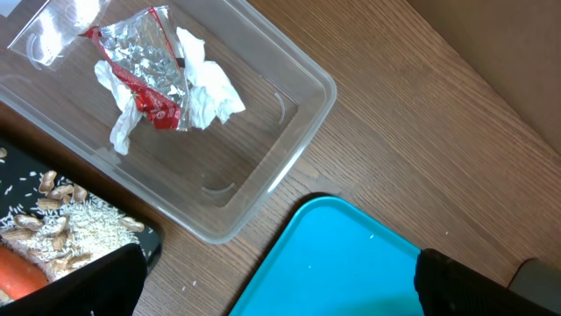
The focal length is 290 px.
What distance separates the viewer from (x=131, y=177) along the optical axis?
0.32 meters

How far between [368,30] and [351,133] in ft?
0.46

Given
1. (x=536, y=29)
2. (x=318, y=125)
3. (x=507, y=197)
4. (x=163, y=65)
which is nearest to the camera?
(x=318, y=125)

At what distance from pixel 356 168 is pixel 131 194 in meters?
0.28

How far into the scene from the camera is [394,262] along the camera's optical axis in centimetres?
37.9

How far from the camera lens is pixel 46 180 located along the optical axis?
0.31 m

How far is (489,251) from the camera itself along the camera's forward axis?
0.41 m

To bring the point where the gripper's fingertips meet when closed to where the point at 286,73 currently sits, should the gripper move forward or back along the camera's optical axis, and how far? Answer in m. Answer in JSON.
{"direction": "forward", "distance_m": 0.211}

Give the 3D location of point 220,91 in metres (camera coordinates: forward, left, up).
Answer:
(0.317, 0.069, 0.074)

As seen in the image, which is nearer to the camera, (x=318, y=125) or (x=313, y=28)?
(x=318, y=125)

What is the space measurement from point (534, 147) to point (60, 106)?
630mm

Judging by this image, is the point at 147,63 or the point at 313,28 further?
the point at 313,28

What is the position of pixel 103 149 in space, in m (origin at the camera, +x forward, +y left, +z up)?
(0.319, 0.201, 0.010)

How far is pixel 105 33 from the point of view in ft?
0.84

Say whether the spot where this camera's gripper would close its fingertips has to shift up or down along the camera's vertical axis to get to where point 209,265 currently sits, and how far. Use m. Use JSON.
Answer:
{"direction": "down", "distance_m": 0.095}

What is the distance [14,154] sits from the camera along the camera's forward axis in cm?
30.4

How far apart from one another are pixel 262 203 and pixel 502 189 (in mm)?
371

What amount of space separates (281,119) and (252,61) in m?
0.08

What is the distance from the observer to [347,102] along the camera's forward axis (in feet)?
1.21

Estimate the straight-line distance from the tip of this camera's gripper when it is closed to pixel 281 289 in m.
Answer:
0.29

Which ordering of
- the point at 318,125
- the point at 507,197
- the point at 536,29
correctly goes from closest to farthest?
the point at 318,125
the point at 536,29
the point at 507,197

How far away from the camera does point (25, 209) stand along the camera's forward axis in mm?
304

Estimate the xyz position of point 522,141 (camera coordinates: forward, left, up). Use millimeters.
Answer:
(413, -353, 25)

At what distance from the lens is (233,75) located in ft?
1.13

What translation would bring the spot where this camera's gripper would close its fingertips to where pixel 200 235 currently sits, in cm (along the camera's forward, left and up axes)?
(15.1, 7.0, -3.3)

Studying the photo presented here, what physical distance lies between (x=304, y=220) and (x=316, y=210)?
0.064 feet

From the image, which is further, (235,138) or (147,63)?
(235,138)
